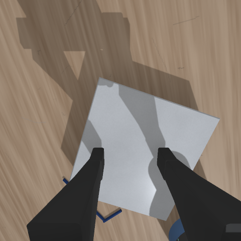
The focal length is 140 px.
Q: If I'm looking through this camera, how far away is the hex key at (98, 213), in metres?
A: 0.162 metres
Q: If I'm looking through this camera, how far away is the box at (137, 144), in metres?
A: 0.111 metres
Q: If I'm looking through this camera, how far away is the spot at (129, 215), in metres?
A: 0.165 metres
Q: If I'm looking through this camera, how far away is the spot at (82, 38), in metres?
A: 0.120 metres
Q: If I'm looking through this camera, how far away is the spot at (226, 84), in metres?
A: 0.130 metres
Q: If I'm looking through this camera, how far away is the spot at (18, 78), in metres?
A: 0.127 metres
